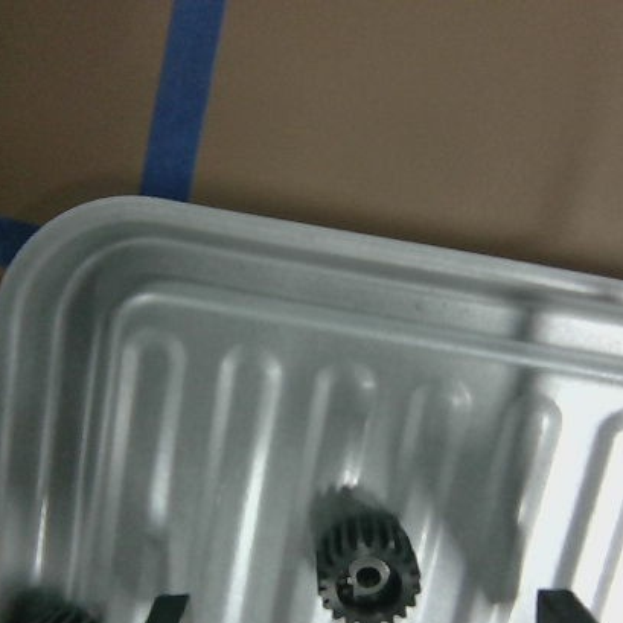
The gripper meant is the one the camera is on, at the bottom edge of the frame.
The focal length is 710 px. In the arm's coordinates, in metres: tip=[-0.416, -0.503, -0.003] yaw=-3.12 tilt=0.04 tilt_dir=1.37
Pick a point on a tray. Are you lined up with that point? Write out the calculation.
Tray: at (276, 290)
Where the gripper would land: (361, 618)
Offset right in the picture ≈ -0.016 m
Offset up in the picture ≈ 0.075 m
Picture right, in the arm's axes = (cos(yaw), sin(yaw)) = (cos(-3.12), sin(-3.12)) = (-1.000, -0.022)
Picture up, in the arm's axes = (-sin(yaw), cos(yaw)) = (0.022, -1.000)
Move = offset right × picture right + offset up × picture up = -0.016 × (-1.000, -0.022) + 0.075 × (0.022, -1.000) = (0.018, -0.075) m
New position = tip + move = (-0.416, -0.503) + (0.018, -0.075) = (-0.398, -0.578) m
Distance to move = √(0.018² + (-0.075)²) = 0.077 m
Lined up (within 0.02 m)? 0.077 ≥ 0.02, so no
